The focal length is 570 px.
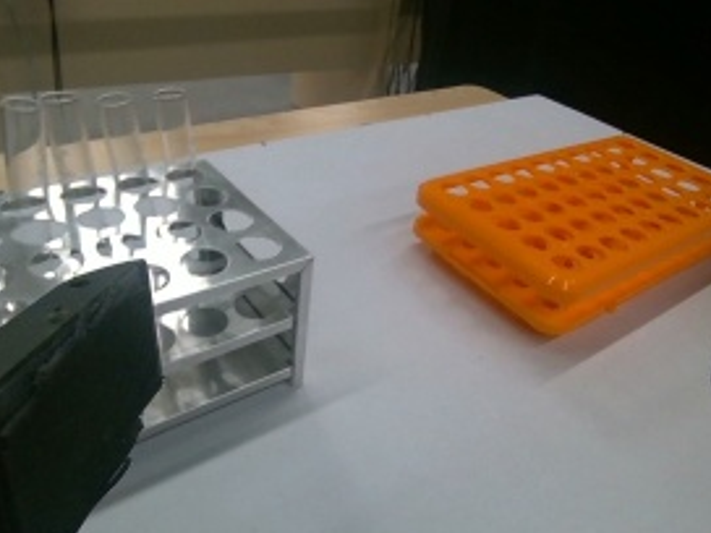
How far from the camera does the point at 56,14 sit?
1368 millimetres

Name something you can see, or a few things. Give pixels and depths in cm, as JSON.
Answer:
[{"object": "orange rack", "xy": [586, 223], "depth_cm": 34.3}]

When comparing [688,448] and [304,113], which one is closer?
[688,448]

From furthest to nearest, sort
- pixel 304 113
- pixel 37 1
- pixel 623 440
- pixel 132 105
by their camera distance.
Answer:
pixel 37 1 > pixel 304 113 > pixel 623 440 > pixel 132 105

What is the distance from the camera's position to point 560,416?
276 millimetres

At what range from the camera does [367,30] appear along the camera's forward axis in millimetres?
1887

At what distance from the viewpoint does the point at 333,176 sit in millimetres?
459

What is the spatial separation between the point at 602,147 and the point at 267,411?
350mm

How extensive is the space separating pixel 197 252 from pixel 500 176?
0.236 m

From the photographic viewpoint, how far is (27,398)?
62 millimetres

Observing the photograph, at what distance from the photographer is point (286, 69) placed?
1.807m

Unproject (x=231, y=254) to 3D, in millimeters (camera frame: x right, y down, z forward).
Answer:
(-49, -5, 228)

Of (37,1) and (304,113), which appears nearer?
(304,113)

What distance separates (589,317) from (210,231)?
0.215m

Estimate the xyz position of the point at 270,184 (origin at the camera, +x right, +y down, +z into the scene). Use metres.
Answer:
(-0.064, -0.063, 0.436)

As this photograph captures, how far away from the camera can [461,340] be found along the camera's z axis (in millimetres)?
314

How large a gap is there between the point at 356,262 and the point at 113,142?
16.6 cm

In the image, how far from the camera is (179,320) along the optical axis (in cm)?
23.6
